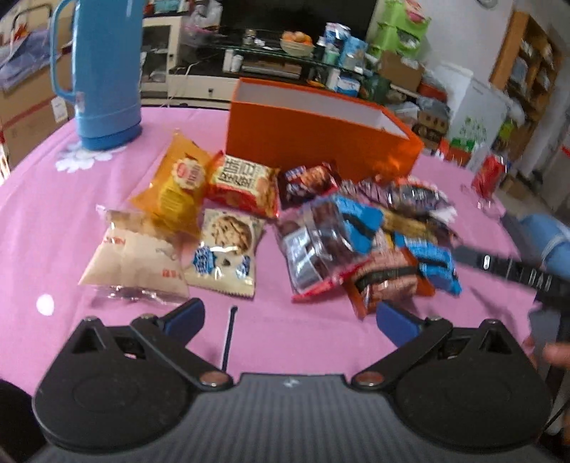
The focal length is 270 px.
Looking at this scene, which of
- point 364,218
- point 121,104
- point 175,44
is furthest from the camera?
point 175,44

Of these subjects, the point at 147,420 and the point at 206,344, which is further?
the point at 206,344

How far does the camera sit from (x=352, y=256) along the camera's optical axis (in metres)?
0.232

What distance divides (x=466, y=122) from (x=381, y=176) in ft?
6.090

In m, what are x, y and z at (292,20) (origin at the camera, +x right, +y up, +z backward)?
(-0.007, 1.426, -1.313)

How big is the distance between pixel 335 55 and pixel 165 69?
1.098 metres

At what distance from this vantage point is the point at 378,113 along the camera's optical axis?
18.39 inches

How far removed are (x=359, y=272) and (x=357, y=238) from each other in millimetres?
36

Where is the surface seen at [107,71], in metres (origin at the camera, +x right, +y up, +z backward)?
(-0.281, 0.250, -0.265)

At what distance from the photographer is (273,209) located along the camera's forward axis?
0.962 feet

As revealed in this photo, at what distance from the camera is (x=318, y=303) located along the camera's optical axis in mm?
233

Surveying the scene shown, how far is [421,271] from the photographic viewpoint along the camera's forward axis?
241mm

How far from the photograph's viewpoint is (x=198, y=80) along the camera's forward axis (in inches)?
51.40

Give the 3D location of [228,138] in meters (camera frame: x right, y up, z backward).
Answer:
(-0.082, 0.126, -0.316)

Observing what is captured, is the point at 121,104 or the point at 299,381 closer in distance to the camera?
the point at 299,381

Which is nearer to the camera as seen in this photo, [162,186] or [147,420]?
[147,420]

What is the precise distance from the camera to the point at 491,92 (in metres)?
1.355

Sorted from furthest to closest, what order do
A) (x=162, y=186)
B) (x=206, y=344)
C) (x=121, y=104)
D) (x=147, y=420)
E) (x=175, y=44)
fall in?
1. (x=175, y=44)
2. (x=121, y=104)
3. (x=162, y=186)
4. (x=206, y=344)
5. (x=147, y=420)

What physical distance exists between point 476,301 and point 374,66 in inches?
73.28

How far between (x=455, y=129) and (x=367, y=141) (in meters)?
1.793

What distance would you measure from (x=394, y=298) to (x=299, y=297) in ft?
0.285

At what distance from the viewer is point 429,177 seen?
20.56 inches

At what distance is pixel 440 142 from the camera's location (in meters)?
1.661
